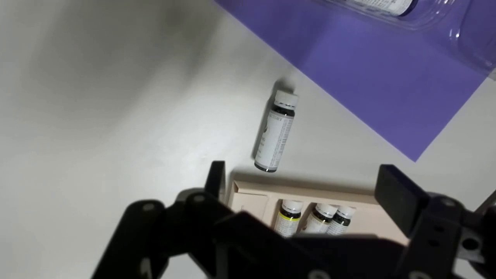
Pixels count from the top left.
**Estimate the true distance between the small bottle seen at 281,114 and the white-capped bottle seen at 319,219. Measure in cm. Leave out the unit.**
12.9

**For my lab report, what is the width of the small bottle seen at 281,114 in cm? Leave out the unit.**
2.3

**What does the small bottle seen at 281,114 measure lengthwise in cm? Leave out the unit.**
7.7

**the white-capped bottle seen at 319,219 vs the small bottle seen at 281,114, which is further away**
white-capped bottle

